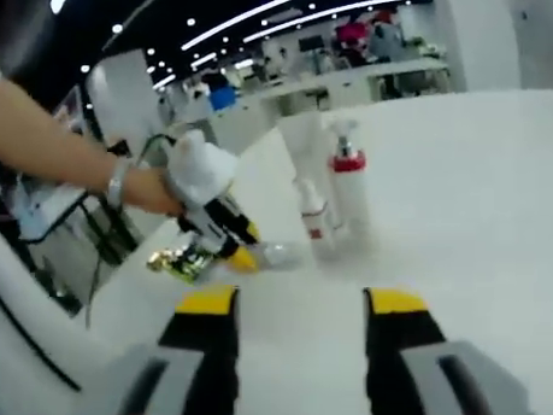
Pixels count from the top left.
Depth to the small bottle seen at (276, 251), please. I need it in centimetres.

About 35.6 centimetres.

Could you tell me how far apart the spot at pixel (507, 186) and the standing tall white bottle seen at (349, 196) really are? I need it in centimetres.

Roughly 29.7 centimetres.

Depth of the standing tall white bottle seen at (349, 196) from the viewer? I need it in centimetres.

The standing tall white bottle seen at (349, 196) sits about 27.2 centimetres away.

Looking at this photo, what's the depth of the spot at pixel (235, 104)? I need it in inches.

116.6 inches, roughly.

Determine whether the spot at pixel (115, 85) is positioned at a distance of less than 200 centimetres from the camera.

No.

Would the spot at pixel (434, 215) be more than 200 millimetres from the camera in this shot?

Yes.

